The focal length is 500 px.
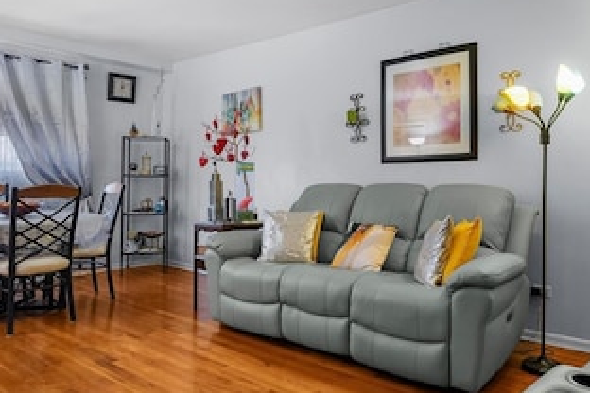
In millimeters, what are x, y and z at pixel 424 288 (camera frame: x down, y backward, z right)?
(480, -2533, 692)

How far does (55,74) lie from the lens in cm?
553

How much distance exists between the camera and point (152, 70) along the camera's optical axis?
249 inches

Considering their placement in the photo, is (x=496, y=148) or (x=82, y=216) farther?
(x=82, y=216)

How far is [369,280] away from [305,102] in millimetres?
2331

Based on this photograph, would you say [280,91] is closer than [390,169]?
No

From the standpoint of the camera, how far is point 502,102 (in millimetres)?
3145

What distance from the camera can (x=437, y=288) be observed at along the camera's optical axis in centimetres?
252

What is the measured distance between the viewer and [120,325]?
3.79 metres

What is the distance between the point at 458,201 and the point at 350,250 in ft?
2.52

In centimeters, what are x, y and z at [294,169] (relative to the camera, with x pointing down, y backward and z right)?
(-26, -477, 3)

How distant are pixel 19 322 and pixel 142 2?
2.61m

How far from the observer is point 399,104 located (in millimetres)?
3833

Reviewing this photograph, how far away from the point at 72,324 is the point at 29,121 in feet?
8.07

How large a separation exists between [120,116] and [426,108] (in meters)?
3.93

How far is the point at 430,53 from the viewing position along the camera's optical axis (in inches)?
143

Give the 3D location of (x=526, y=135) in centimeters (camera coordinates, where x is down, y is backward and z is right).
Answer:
(-41, -314, 156)

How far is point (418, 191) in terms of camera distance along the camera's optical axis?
335cm

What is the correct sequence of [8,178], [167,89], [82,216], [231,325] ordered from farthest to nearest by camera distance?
1. [167,89]
2. [8,178]
3. [82,216]
4. [231,325]

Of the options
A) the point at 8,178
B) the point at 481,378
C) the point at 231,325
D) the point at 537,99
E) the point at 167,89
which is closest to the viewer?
the point at 481,378

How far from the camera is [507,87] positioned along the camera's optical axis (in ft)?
10.3

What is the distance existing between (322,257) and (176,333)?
1115 mm

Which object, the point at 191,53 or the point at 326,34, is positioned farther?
the point at 191,53
